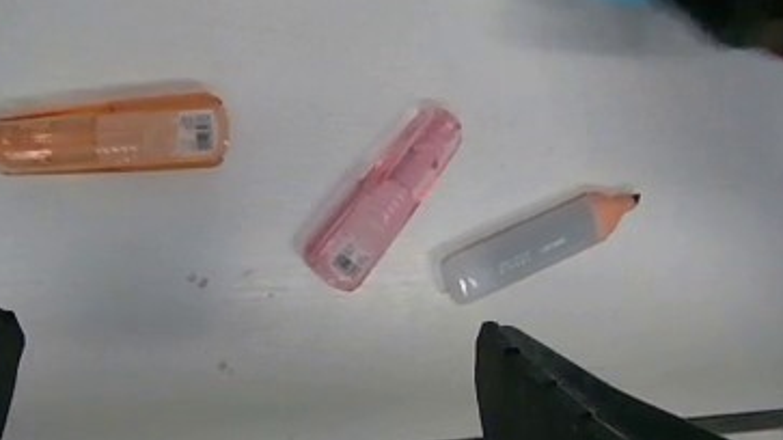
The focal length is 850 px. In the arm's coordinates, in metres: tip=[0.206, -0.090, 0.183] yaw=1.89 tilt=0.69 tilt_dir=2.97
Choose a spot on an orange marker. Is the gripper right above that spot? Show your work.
Orange marker: pixel (139, 134)
Spot straight below the gripper: (91, 161)
Offset right in the image ~ 0.018 m
Offset up in the image ~ 0.009 m
Image right, in the arm's axes = (cos(yaw), sin(yaw)) = (cos(1.89), sin(1.89)) = (-0.314, 0.949)
Image up, in the arm's axes = (-sin(yaw), cos(yaw)) = (-0.949, -0.314)
Move = offset right * image right + offset up * image up = 0.018 * (-0.314, 0.949) + 0.009 * (-0.949, -0.314) = (-0.014, 0.014) m
Target = tip + move = (0.206, -0.090) + (-0.014, 0.014) = (0.192, -0.076) m
Distance to move = sqrt((-0.014)**2 + 0.014**2) = 0.01980 m
Lined up (within 0.02 m)? 0.01980 < 0.02, so yes
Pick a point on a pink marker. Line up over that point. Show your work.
Pink marker: pixel (378, 205)
Spot straight below the gripper: (91, 161)
Offset right in the image ~ 0.114 m
Offset up in the image ~ -0.025 m
Image right, in the arm's axes = (cos(yaw), sin(yaw)) = (cos(1.89), sin(1.89)) = (-0.314, 0.949)
Image up, in the arm's axes = (-sin(yaw), cos(yaw)) = (-0.949, -0.314)
Move = offset right * image right + offset up * image up = 0.114 * (-0.314, 0.949) + (-0.025) * (-0.949, -0.314) = (-0.012, 0.116) m
Target = tip + move = (0.206, -0.090) + (-0.012, 0.116) = (0.194, 0.026) m
Distance to move = sqrt((-0.012)**2 + 0.116**2) = 0.117 m
Lined up before moving (within 0.02 m)? 0.117 >= 0.02, so no
